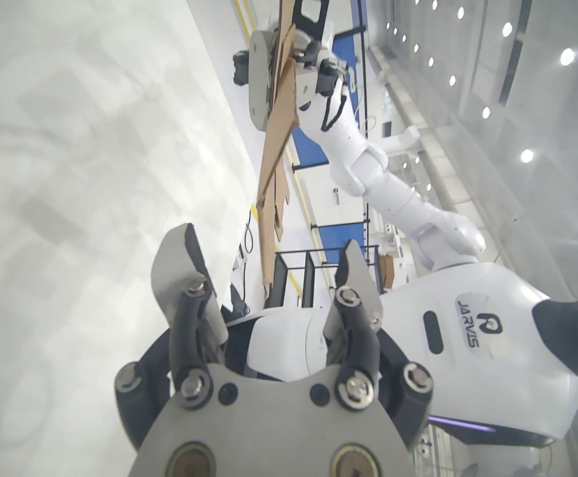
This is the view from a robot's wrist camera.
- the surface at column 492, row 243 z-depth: 3.9 metres.
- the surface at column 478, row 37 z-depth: 3.2 metres.
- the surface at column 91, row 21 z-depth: 0.2 metres.
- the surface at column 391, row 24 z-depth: 5.0 metres.
